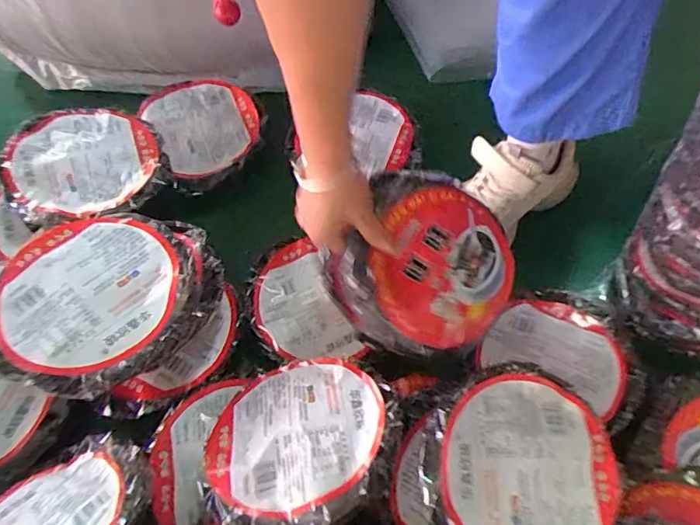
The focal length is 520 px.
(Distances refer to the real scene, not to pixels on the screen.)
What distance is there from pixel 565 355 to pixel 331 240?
0.932 ft

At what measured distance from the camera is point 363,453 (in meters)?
0.419

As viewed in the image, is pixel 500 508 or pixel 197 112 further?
pixel 197 112

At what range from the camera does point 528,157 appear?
56.6 cm

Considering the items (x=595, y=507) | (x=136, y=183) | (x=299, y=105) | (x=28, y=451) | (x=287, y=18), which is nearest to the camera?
(x=287, y=18)

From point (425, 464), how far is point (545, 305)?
10.24 inches

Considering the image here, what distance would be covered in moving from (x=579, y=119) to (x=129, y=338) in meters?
0.484

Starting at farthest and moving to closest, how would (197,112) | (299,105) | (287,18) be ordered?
(197,112) → (299,105) → (287,18)

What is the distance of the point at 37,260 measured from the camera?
503 millimetres

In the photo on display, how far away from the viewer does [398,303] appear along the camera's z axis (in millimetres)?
456

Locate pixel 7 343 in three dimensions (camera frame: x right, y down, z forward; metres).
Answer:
(-0.292, 0.070, 0.471)

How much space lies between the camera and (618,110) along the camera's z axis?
0.511 meters

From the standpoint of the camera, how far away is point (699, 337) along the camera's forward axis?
0.509 metres

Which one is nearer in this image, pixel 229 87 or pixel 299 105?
pixel 299 105

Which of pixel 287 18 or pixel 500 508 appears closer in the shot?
pixel 287 18

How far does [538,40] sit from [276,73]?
458 mm

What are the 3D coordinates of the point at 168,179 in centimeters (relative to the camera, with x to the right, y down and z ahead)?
(-21.6, -10.0, 64.1)

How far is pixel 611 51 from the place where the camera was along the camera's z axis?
1.490 ft

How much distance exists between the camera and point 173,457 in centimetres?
50.4

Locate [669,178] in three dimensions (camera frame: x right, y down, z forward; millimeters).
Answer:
(307, -81, 477)

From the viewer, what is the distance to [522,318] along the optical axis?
56.3 centimetres

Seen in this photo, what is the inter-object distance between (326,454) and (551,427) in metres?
0.190

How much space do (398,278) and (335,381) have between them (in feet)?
0.376
